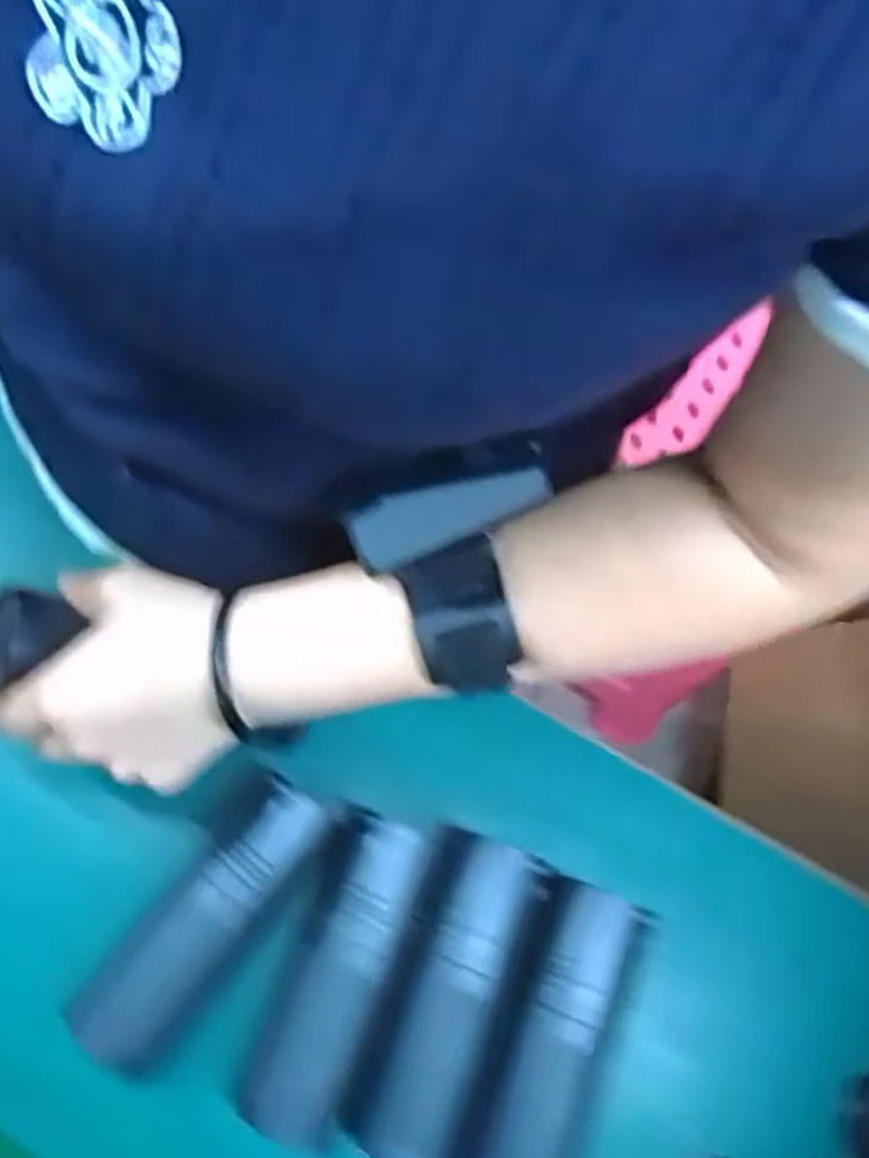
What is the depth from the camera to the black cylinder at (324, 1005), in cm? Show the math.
Edges: (396, 820), (272, 1140)
Actual span parallel to the image plane ~ 17.7 cm
Apparent span = sqrt((396 - 272)**2 + (1140 - 820)**2) = 343 px
Focal length ~ 900 px
Depth = focal length * actual span / apparent span = 900 * 17.7 / 343 = 46.4 cm
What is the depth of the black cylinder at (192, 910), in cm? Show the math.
Edges: (307, 794), (92, 1060)
Actual span parallel to the image plane ~ 18.3 cm
Apparent span = sqrt((307 - 92)**2 + (1060 - 794)**2) = 342 px
Depth = focal length * actual span / apparent span = 900 * 18.3 / 342 = 48.2 cm
